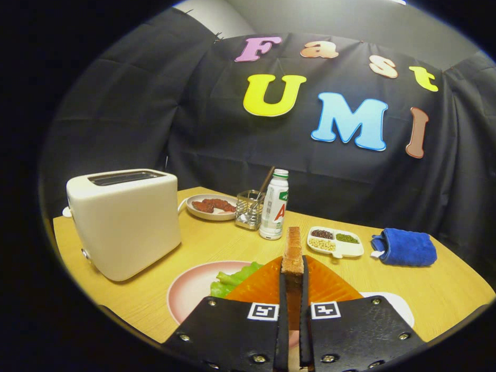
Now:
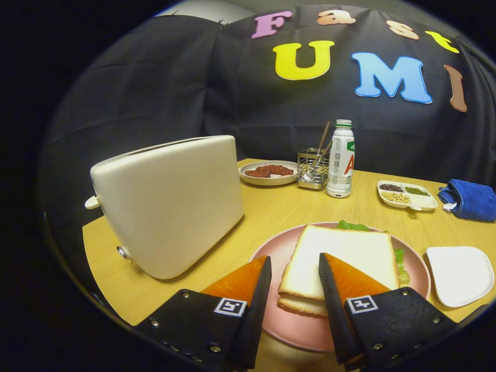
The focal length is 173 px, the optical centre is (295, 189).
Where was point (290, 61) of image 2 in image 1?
[259, 94]
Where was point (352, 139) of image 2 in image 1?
[285, 189]
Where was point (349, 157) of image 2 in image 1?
[280, 206]
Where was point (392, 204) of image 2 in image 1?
[317, 250]
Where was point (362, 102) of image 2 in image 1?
[315, 146]
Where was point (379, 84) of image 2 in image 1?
[336, 129]
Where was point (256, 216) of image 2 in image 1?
[191, 246]
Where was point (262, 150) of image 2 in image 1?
[214, 180]
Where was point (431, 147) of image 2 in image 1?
[376, 193]
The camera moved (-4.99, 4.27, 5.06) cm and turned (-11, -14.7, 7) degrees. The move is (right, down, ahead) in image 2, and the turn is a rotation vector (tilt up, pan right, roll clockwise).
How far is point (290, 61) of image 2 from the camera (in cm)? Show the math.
Same point in image 1: (259, 94)
Lens distortion: too large to triangulate
Depth by eye ≈ 63.8 cm
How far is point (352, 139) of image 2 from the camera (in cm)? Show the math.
Same point in image 1: (285, 189)
Lens distortion: too large to triangulate
Depth by eye ≈ 35.9 cm
